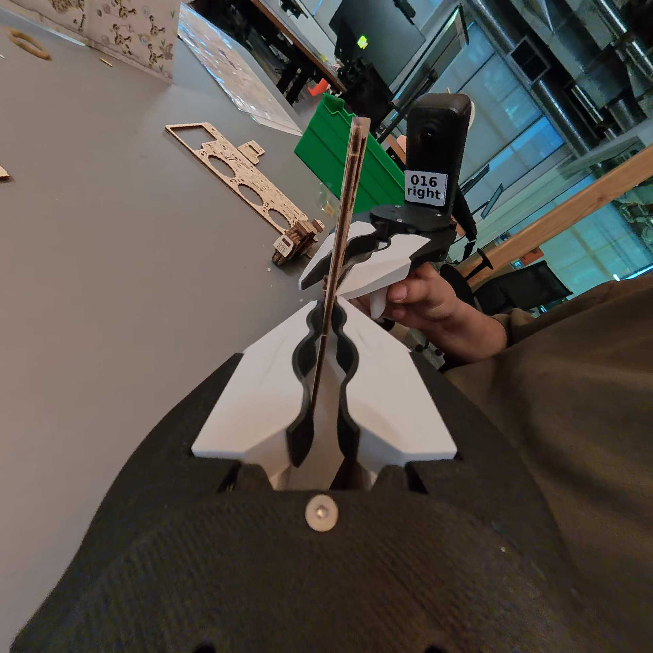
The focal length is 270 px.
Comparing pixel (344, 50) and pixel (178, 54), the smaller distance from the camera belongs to pixel (178, 54).
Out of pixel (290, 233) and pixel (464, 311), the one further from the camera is pixel (464, 311).
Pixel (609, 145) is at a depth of 135.9 inches.
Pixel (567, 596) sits 1.7 inches from the camera.
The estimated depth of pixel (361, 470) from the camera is 8.3 inches.
